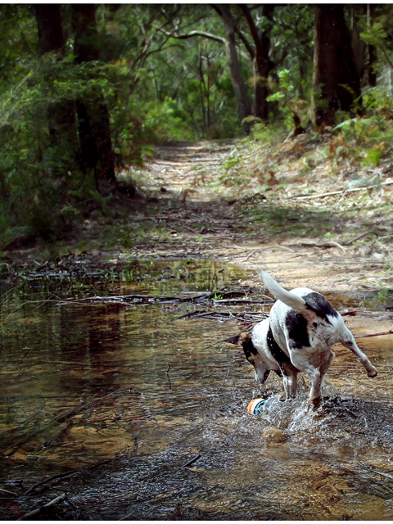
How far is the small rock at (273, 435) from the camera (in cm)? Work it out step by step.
Edge pixels: (261, 434), (286, 435)
Real size ≈ 14.7 cm
Size in pixels = √((286 - 261)² + (435 - 434)²) = 25 px
Focal length ≈ 560 px
Distance from the camera = focal length · real size / size in pixels = 560 · 14.7 / 25 = 329.3 cm
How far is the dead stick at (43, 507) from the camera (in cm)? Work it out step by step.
Edge pixels: (20, 520), (66, 494)
Real size ≈ 24.0 cm
Size in pixels = √((66 - 20)² + (520 - 494)²) = 53 px
Distance from the camera = focal length · real size / size in pixels = 560 · 24.0 / 53 = 253.6 cm
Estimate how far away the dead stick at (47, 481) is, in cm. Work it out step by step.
Edge pixels: (19, 497), (77, 469)
Real size ≈ 32.3 cm
Size in pixels = √((77 - 19)² + (497 - 469)²) = 64 px
Distance from the camera = focal length · real size / size in pixels = 560 · 32.3 / 64 = 282.6 cm
